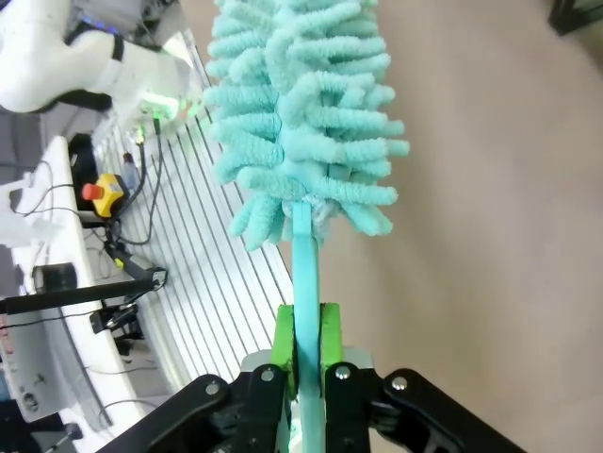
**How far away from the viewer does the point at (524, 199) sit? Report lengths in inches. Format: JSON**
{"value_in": 11.3}

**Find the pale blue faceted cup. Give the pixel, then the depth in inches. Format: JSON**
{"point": null, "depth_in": null}

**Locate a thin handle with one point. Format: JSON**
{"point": [303, 283]}

